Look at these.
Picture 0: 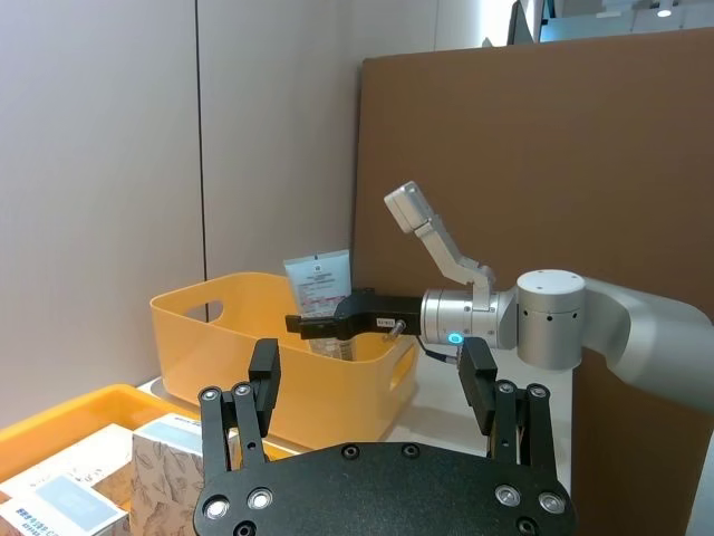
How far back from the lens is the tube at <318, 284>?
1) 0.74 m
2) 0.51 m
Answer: 2) 0.51 m
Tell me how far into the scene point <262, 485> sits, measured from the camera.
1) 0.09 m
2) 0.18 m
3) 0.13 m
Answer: 3) 0.13 m
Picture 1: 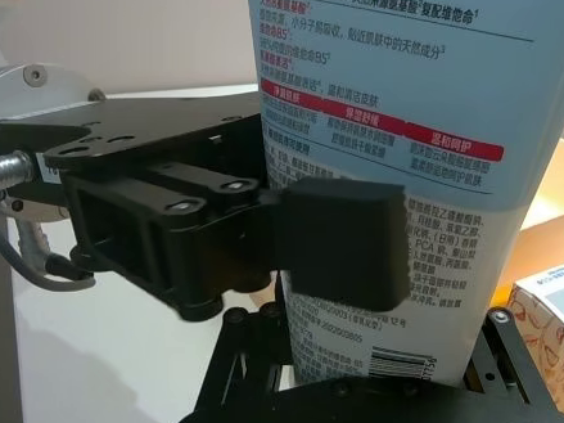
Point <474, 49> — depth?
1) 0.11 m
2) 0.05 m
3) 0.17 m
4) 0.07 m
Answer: 4) 0.07 m
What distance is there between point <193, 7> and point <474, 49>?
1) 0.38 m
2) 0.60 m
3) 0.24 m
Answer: 2) 0.60 m
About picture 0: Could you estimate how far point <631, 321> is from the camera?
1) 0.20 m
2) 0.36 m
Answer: 2) 0.36 m
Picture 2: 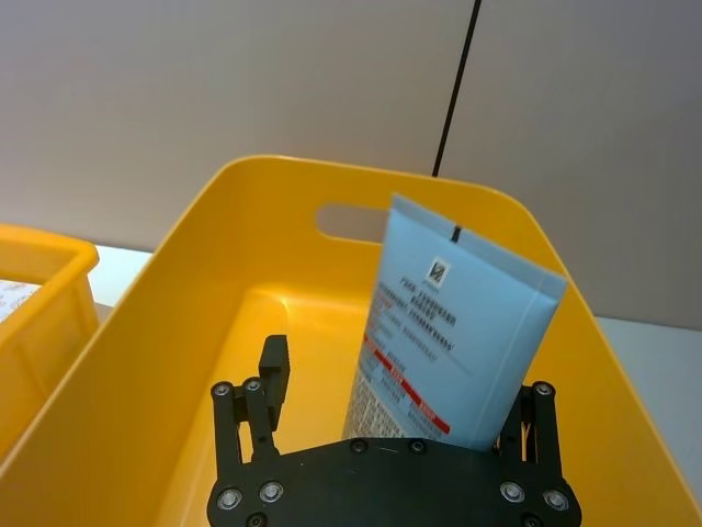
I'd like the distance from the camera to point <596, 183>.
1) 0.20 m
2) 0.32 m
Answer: 2) 0.32 m
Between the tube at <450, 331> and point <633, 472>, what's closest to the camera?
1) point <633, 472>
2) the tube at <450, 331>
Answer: 2) the tube at <450, 331>
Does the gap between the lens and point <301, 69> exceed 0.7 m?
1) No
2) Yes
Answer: 1) No
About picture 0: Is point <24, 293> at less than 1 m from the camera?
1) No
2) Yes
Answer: 2) Yes
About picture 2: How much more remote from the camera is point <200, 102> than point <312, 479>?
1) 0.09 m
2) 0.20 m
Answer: 2) 0.20 m
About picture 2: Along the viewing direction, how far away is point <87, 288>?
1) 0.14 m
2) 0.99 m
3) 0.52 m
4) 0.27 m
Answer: 4) 0.27 m
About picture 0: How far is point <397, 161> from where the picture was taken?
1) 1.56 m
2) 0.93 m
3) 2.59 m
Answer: 2) 0.93 m
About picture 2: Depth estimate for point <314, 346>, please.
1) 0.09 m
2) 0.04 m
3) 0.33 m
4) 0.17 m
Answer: 3) 0.33 m
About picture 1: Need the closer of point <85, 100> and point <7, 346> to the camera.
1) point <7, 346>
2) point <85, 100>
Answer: 2) point <85, 100>
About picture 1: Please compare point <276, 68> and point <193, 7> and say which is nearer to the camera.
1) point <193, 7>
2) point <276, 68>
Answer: 2) point <276, 68>
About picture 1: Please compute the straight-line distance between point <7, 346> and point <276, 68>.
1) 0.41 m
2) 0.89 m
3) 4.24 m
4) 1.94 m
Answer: 2) 0.89 m
